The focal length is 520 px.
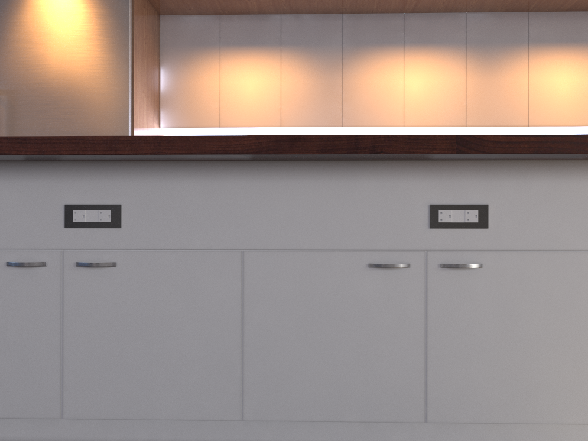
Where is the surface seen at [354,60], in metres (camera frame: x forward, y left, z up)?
(4.14, -0.48, 1.27)

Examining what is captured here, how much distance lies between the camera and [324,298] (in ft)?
4.82

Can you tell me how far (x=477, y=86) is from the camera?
160 inches

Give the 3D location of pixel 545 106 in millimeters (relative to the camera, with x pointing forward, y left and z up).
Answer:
(4040, -1968, 895)

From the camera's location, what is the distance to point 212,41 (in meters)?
4.21

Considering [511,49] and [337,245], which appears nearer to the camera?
[337,245]

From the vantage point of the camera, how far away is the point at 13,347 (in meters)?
1.52

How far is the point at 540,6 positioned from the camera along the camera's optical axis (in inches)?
156

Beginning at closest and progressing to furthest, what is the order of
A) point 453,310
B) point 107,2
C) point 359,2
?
point 453,310, point 107,2, point 359,2

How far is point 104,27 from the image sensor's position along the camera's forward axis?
3650 millimetres

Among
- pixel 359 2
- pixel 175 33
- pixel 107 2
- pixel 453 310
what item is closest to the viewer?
pixel 453 310

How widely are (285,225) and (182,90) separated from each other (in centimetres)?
306

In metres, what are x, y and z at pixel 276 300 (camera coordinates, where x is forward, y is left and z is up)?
(1.48, 0.05, -0.23)

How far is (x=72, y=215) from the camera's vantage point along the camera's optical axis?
1.52 m

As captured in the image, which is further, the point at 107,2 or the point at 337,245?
the point at 107,2

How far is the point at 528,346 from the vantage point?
143 centimetres

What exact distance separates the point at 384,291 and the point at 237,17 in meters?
3.37

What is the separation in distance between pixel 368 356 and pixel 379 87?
3.06 metres

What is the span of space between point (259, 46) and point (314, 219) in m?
3.06

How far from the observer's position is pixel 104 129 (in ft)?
11.9

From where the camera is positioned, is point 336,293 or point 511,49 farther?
point 511,49

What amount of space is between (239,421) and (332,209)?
66cm

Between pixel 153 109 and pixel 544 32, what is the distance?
3103 mm
